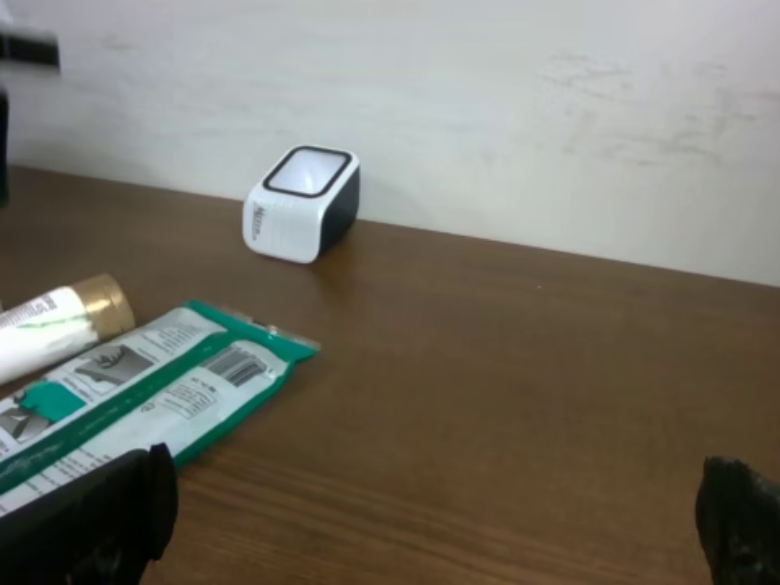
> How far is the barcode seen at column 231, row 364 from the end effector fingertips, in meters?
0.30m
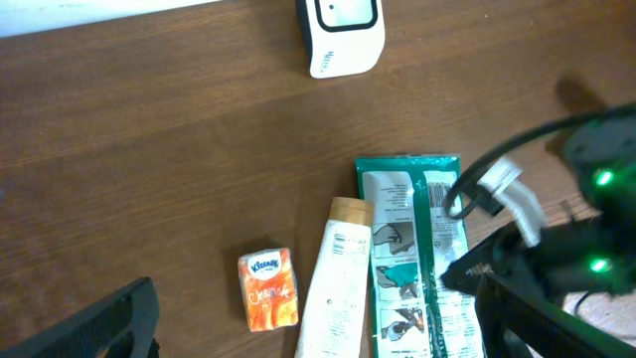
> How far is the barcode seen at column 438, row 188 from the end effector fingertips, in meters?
0.34m
